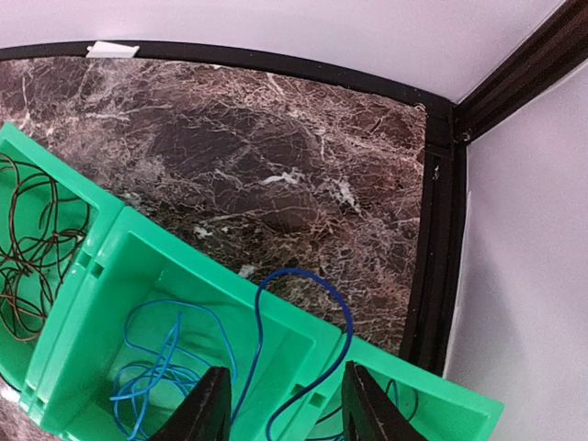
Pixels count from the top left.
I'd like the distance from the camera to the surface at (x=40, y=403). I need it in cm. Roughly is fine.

about 12 cm

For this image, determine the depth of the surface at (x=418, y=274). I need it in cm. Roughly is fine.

about 24 cm

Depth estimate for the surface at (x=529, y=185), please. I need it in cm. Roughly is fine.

about 20 cm

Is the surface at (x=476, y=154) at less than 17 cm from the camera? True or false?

false

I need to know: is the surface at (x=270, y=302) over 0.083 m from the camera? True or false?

true

